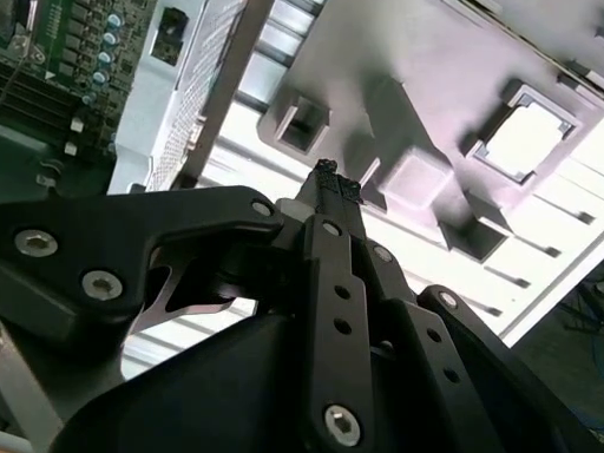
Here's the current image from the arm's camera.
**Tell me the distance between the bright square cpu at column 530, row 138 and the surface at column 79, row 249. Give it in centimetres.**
34.0

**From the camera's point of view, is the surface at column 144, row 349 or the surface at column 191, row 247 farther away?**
surface at column 144, row 349

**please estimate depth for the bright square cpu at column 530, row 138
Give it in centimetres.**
34.1

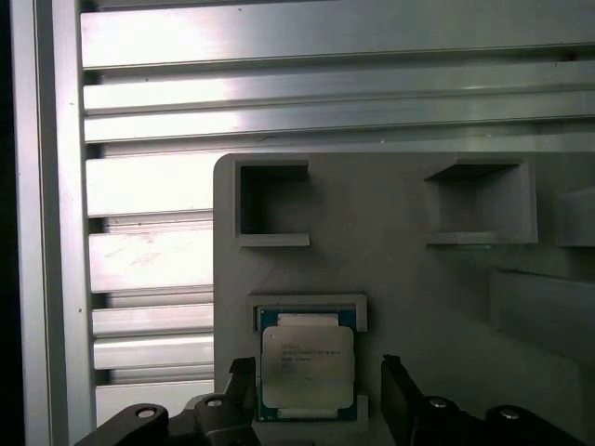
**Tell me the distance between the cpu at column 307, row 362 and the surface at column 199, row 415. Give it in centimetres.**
7.3

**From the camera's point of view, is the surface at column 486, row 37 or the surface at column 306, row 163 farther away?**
surface at column 486, row 37

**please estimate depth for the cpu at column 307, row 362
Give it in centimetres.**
17.0

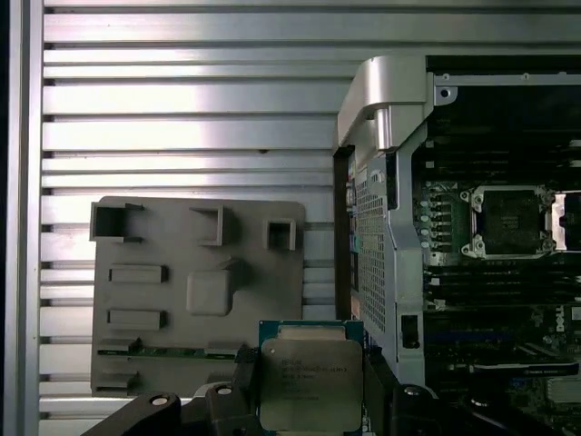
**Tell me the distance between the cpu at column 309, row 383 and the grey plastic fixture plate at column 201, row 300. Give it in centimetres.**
11.3

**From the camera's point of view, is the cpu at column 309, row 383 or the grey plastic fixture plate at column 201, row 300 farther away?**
grey plastic fixture plate

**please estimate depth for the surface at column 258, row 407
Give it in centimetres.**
14.8

